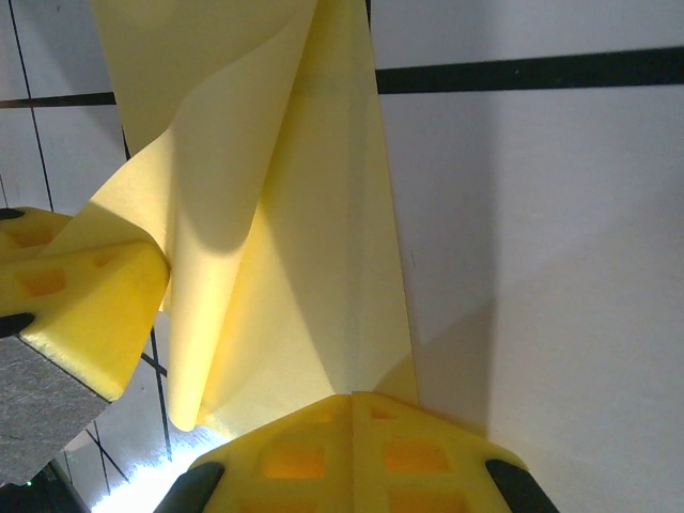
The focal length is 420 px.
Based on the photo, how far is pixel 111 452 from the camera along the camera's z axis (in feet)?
0.809

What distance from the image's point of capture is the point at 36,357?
90mm

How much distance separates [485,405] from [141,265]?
91 millimetres

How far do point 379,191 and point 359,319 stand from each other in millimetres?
27

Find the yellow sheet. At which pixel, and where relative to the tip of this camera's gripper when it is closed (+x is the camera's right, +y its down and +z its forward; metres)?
[310,268], offset (-0.009, -0.033, 0.001)

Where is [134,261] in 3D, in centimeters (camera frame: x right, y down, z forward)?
(-5.4, 0.0, 10.9)

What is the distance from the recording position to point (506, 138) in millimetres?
60

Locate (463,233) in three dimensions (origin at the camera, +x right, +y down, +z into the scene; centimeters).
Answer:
(2.0, -0.4, 6.8)

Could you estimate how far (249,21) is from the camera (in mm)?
89

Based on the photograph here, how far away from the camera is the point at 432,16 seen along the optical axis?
2.49 inches

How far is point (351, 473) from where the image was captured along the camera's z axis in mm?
60

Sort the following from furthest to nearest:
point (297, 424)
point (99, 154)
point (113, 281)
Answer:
point (99, 154) > point (113, 281) > point (297, 424)

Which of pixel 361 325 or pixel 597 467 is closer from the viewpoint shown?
pixel 597 467

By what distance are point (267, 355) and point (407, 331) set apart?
0.047m

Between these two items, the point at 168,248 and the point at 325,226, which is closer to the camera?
the point at 325,226

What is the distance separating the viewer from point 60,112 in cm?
17.6

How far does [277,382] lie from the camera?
0.370 feet

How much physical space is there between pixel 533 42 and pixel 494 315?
40 millimetres
